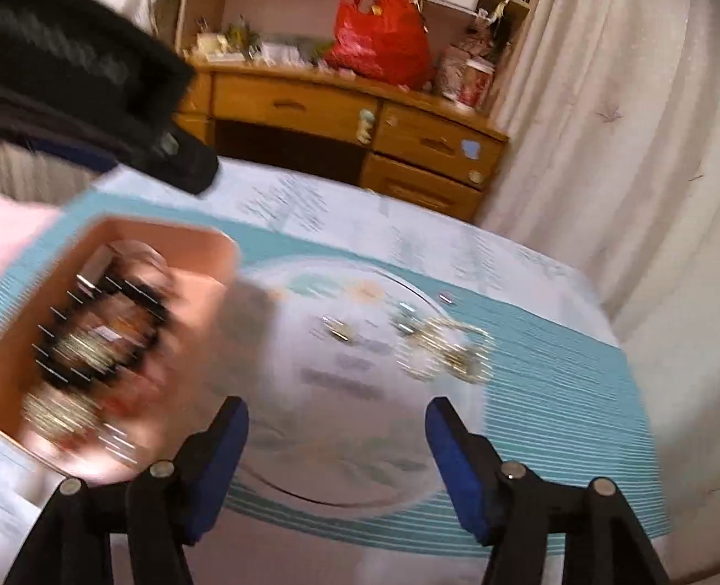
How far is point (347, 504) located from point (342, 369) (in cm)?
8.7

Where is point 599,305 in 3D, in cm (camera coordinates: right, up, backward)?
(33.2, -1.2, -38.2)

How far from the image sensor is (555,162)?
0.52 meters

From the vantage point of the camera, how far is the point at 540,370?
25.8 centimetres

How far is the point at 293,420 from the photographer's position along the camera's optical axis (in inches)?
7.02

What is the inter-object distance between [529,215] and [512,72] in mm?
623

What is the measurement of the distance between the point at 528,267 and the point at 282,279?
30.1 centimetres

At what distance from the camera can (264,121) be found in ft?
2.81

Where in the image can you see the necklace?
(446, 356)

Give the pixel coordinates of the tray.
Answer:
(203, 243)

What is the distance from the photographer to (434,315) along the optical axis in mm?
274

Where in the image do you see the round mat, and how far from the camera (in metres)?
[314, 463], 0.163 metres

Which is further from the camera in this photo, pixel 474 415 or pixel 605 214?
pixel 605 214

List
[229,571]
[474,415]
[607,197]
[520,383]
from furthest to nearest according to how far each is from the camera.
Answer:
1. [607,197]
2. [520,383]
3. [474,415]
4. [229,571]

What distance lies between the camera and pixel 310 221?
32.9 cm

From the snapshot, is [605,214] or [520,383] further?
[605,214]

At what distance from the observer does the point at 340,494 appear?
0.15 m

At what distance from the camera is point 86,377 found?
0.422 feet

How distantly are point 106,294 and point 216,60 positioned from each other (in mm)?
985

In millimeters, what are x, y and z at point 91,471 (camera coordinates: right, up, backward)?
(-140, -92, -116)
